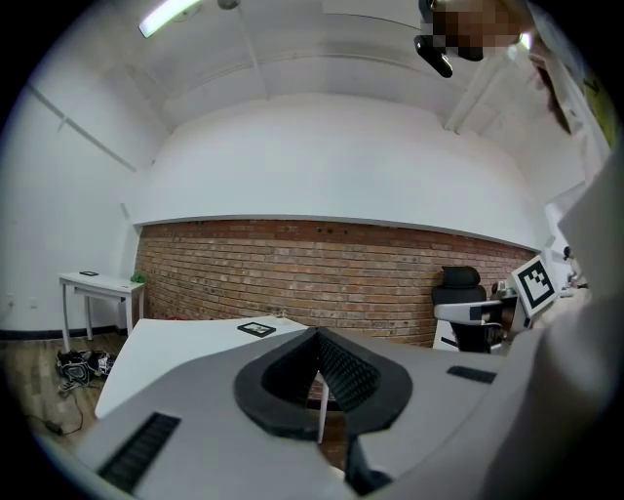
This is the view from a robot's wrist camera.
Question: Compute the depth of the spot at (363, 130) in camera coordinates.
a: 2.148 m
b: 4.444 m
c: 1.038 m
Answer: c

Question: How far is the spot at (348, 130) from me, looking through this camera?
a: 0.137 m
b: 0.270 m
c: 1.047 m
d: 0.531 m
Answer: c

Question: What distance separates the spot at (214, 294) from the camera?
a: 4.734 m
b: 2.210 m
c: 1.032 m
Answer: c

